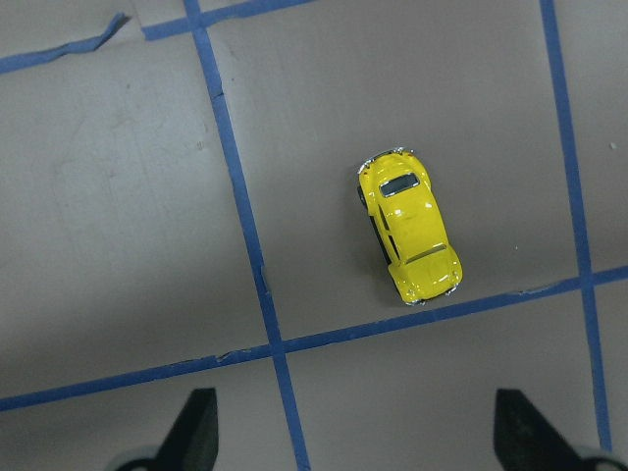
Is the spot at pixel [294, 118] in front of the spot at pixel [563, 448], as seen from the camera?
No.
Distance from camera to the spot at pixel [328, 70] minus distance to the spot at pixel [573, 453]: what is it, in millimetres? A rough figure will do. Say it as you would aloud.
Two hundred ten millimetres.
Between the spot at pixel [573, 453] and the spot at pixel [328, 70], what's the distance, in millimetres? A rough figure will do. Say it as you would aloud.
Two hundred seventy-six millimetres.
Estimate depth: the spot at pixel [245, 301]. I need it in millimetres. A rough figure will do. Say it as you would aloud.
Three hundred forty-three millimetres.
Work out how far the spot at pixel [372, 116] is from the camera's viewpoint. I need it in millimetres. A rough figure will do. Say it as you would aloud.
Three hundred twenty-six millimetres.
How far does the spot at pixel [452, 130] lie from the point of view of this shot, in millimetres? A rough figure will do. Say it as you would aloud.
Three hundred twenty-nine millimetres.
